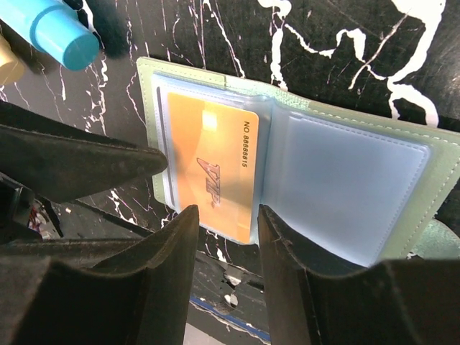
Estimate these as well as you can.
Out of the blue cylinder and the yellow credit card, which is closer to where the gripper's fingertips are? Answer: the yellow credit card
Which way along the left-right axis of the frame is the grey-green bifold card holder at [356, 180] from the hand? Answer: right
